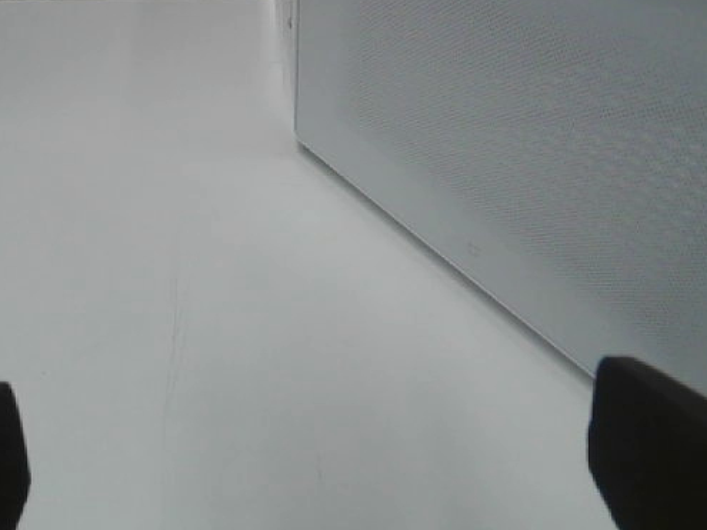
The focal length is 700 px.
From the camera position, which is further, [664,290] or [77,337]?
[77,337]

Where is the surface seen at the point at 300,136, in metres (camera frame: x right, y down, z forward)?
(-0.041, -0.100, 0.546)

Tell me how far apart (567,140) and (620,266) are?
0.229 feet

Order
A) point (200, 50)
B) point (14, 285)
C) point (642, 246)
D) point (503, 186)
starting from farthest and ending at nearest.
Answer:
point (200, 50) > point (14, 285) > point (503, 186) > point (642, 246)

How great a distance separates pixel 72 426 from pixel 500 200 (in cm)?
27.4

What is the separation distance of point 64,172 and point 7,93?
11.9 cm

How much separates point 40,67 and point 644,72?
19.87 inches

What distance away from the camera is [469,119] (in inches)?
15.76

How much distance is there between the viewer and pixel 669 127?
313 millimetres

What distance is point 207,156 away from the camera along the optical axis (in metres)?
0.54

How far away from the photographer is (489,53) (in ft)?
1.21

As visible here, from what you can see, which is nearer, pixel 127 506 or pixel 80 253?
pixel 127 506

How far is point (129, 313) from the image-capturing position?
1.450 feet

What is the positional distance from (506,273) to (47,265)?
29.9 centimetres

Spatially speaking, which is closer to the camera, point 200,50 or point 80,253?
point 80,253

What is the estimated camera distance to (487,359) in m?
0.44

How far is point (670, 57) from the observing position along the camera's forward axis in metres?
0.30

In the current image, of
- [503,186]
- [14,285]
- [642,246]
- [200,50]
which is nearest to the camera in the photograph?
[642,246]

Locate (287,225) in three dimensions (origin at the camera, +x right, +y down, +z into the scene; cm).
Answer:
(-4.7, -2.9, 50.1)

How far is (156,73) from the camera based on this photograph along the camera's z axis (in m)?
0.61

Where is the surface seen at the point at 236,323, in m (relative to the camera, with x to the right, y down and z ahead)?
(-0.074, 0.037, 0.443)

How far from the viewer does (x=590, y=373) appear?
42.9 centimetres

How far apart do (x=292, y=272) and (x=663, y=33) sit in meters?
0.26
